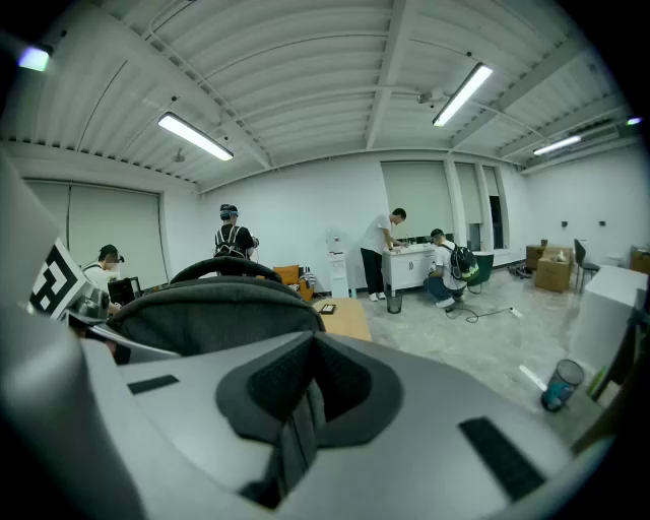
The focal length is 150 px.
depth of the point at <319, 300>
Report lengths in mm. 2700 mm
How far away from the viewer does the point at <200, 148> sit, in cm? 166.7 cm
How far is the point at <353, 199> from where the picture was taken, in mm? 2557 mm
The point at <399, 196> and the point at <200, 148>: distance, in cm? 344.1 cm
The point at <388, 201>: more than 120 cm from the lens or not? yes
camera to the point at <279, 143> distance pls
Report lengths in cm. 211.1 cm
